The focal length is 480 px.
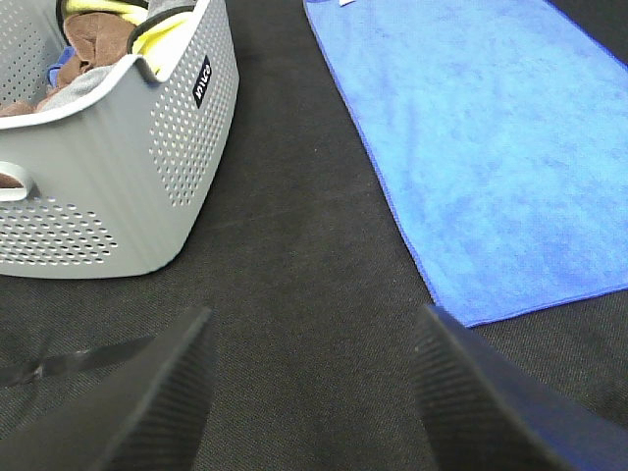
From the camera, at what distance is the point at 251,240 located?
0.441 metres

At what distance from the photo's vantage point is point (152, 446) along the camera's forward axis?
83mm

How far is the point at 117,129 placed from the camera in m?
0.322

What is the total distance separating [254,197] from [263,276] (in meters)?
0.093

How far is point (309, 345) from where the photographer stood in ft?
1.214

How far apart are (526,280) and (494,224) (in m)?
0.059

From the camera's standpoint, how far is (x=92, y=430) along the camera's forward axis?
6.8 cm

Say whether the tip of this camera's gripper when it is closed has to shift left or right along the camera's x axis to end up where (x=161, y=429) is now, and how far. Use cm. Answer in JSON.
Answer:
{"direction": "left", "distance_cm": 2.7}

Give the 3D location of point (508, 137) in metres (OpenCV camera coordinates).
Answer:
(0.197, -0.077, 0.489)

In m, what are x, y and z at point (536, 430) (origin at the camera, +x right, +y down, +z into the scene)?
(0.031, 0.030, 0.068)

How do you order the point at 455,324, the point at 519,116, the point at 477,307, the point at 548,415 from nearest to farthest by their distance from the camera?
the point at 548,415 < the point at 455,324 < the point at 477,307 < the point at 519,116

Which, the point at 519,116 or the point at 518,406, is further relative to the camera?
the point at 519,116

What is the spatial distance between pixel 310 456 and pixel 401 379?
8.1 cm

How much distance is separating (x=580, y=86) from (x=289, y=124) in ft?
1.037

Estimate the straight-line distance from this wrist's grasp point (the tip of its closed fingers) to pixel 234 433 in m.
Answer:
0.251

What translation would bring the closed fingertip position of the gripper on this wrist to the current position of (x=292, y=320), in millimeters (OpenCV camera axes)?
(-15, 53, 265)

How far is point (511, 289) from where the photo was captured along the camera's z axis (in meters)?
0.382

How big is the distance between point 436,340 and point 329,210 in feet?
1.147

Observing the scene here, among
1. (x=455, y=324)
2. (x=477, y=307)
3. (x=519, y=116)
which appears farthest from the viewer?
(x=519, y=116)

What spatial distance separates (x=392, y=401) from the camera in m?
0.337

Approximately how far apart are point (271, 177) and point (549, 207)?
0.259m

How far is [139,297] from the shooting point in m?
0.416

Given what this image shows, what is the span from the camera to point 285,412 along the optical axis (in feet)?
1.117

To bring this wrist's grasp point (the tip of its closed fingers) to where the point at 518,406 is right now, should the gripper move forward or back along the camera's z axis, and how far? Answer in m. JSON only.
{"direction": "back", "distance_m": 0.045}

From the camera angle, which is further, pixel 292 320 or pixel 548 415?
pixel 292 320

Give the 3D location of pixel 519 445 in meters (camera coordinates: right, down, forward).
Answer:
(0.030, 0.033, 0.070)

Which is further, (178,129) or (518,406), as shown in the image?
(178,129)
